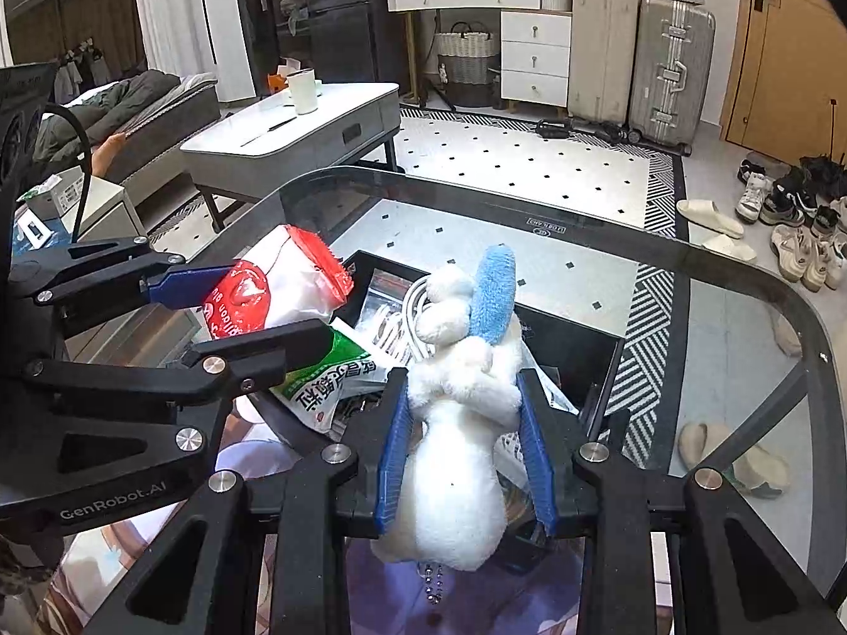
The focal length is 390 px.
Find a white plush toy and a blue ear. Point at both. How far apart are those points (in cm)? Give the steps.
White plush toy: at (451, 480), depth ≈ 9.0 cm
Blue ear: at (495, 298), depth ≈ 11.5 cm
Gap across the image ≈ 4.8 cm
Depth gap = 11.5 − 9.0 = 2.5 cm
Distance = √(gap across the image² + depth gap²) = √(4.8² + 2.5²) = 5.4 cm
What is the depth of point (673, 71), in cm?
128.3
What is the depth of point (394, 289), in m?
0.238
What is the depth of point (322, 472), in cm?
7.0
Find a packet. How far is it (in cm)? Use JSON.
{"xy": [274, 291], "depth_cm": 12.6}
